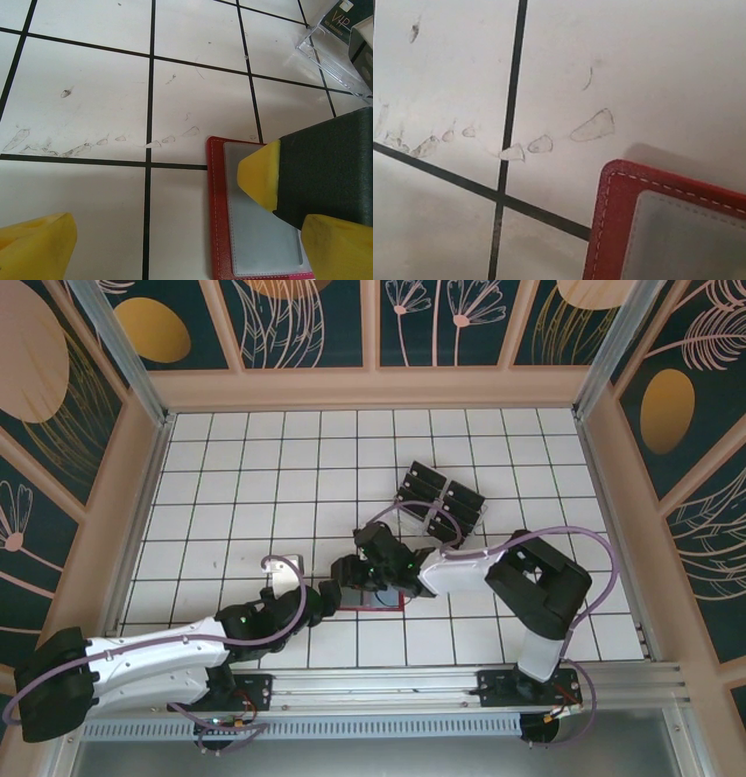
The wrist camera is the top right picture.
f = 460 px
how far away is the surface at x=641, y=144 from the surface at x=570, y=113
Answer in cm. Return JSON.
Answer:
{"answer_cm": 2.6}
The surface at x=533, y=174 vs the surface at x=596, y=232: is the first one nearer the camera? Return JSON.
Answer:
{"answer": false}
Find the distance between the surface at x=661, y=37 and the camera. Answer in cm. Return JSON.
Answer:
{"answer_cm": 11.1}
Report the depth value at the surface at x=641, y=144. Answer in cm. Return JSON.
Answer:
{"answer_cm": 11.4}
Estimate, in the real 3D scene, the distance from the surface at x=381, y=68 to the surface at x=661, y=37. Answer in cm. Return JSON.
Answer:
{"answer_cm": 14.1}
